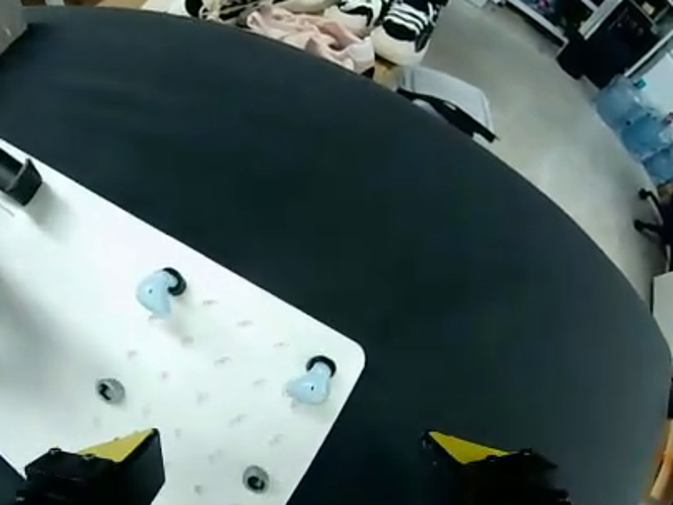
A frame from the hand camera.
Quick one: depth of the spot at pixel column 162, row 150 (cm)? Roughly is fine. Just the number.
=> 19
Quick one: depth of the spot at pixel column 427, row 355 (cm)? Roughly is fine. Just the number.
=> 18
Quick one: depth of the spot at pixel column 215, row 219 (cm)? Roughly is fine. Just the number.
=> 18
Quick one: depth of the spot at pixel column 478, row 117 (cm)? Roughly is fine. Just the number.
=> 131
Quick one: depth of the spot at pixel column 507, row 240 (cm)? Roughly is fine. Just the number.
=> 22
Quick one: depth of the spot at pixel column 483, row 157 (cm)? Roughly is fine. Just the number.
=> 24
